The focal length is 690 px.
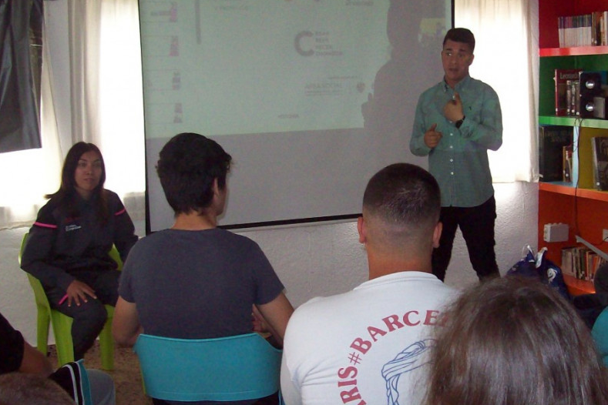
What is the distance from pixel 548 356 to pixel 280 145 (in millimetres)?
3276

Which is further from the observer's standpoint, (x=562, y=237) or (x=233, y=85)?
(x=562, y=237)

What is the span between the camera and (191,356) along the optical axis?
1.71 m

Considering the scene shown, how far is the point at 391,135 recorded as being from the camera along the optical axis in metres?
4.20

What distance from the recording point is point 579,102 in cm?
441

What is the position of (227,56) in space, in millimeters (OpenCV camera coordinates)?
(-421, -805, 3825)

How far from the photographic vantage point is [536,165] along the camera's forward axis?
4706 millimetres

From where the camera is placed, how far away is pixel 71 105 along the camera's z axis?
3.71 m

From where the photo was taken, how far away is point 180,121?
3.77 metres

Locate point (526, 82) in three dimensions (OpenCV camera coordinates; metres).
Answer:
(1.48, -0.80, 4.63)

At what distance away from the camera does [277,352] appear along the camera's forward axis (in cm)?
180

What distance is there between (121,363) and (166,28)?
179 centimetres

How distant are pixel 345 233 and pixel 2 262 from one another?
1.99m

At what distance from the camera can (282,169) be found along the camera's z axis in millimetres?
4016

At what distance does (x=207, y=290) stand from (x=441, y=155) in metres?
2.10

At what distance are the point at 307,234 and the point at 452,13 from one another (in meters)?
1.59

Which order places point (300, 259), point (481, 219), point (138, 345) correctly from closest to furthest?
point (138, 345)
point (481, 219)
point (300, 259)

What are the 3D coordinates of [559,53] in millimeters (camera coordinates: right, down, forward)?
(1652, -966, 4516)

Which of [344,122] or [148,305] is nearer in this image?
[148,305]

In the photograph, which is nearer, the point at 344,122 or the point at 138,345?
the point at 138,345

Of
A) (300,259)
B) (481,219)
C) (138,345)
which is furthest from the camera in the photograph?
(300,259)

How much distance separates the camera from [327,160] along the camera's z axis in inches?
161

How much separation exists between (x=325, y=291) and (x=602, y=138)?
1.98m
